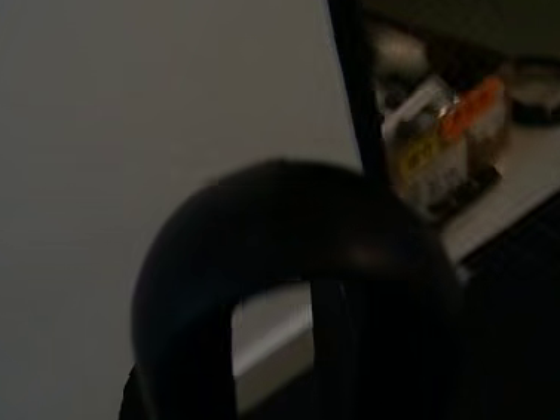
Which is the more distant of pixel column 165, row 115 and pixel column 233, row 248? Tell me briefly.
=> Pixel column 165, row 115, I'd say.
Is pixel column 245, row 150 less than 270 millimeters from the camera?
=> No.
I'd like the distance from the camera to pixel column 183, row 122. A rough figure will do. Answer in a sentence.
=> It's about 537 millimeters away.
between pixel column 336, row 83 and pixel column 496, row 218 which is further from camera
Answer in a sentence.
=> Pixel column 496, row 218 is further away.
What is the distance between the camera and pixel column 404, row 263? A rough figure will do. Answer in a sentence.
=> I'd say 59 millimeters.
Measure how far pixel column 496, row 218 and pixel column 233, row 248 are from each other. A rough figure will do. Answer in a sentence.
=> They're about 931 millimeters apart.
